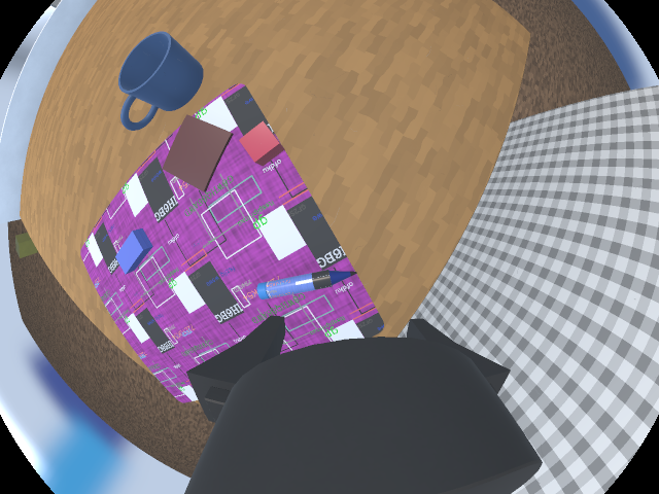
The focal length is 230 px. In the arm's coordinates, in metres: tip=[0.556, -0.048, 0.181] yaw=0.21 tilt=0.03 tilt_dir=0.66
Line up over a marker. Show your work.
Marker: at (302, 283)
Going straight down, the gripper lands at: (336, 257)
Gap right in the image ≈ -0.035 m
Gap up in the image ≈ -0.023 m
Image right, in the arm's axes = (cos(yaw), sin(yaw)) = (cos(0.21), sin(0.21)) = (0.978, 0.208)
Image up, in the arm's axes = (-sin(yaw), cos(yaw)) = (-0.208, 0.978)
Move = gap right * image right + gap up * image up = -0.035 * (0.978, 0.208) + (-0.023) * (-0.208, 0.978) = (-0.029, -0.030) m
New position = tip + move = (0.556, -0.048) + (-0.029, -0.030) = (0.527, -0.078) m
Distance to move = sqrt((-0.029)^2 + (-0.030)^2) = 0.042 m
Already lined up (within 0.02 m)? 0.042 >= 0.02, so no
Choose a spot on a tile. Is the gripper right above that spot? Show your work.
Tile: at (197, 151)
Going straight down, the gripper lands at: (336, 257)
Gap right in the image ≈ -0.158 m
Gap up in the image ≈ 0.116 m
Image right, in the arm's axes = (cos(yaw), sin(yaw)) = (cos(0.21), sin(0.21)) = (0.978, 0.208)
Image up, in the arm's axes = (-sin(yaw), cos(yaw)) = (-0.208, 0.978)
Move = gap right * image right + gap up * image up = -0.158 * (0.978, 0.208) + 0.116 * (-0.208, 0.978) = (-0.179, 0.081) m
New position = tip + move = (0.556, -0.048) + (-0.179, 0.081) = (0.377, 0.033) m
Distance to move = sqrt((-0.179)^2 + 0.081^2) = 0.196 m
Lined up (within 0.02 m)? 0.196 >= 0.02, so no
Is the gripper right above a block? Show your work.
Block: at (262, 144)
Going straight down, the gripper lands at: (336, 257)
Gap right in the image ≈ -0.073 m
Gap up in the image ≈ 0.112 m
Image right, in the arm's axes = (cos(yaw), sin(yaw)) = (cos(0.21), sin(0.21)) = (0.978, 0.208)
Image up, in the arm's axes = (-sin(yaw), cos(yaw)) = (-0.208, 0.978)
Move = gap right * image right + gap up * image up = -0.073 * (0.978, 0.208) + 0.112 * (-0.208, 0.978) = (-0.095, 0.094) m
New position = tip + move = (0.556, -0.048) + (-0.095, 0.094) = (0.461, 0.046) m
Distance to move = sqrt((-0.095)^2 + 0.094^2) = 0.134 m
Lined up (within 0.02 m)? 0.134 >= 0.02, so no
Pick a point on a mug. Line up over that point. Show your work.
Mug: at (166, 80)
Going straight down, the gripper lands at: (336, 257)
Gap right in the image ≈ -0.179 m
Gap up in the image ≈ 0.190 m
Image right, in the arm's axes = (cos(yaw), sin(yaw)) = (cos(0.21), sin(0.21)) = (0.978, 0.208)
Image up, in the arm's axes = (-sin(yaw), cos(yaw)) = (-0.208, 0.978)
Move = gap right * image right + gap up * image up = -0.179 * (0.978, 0.208) + 0.190 * (-0.208, 0.978) = (-0.215, 0.149) m
New position = tip + move = (0.556, -0.048) + (-0.215, 0.149) = (0.341, 0.101) m
Distance to move = sqrt((-0.215)^2 + 0.149^2) = 0.262 m
Already lined up (within 0.02 m)? 0.262 >= 0.02, so no
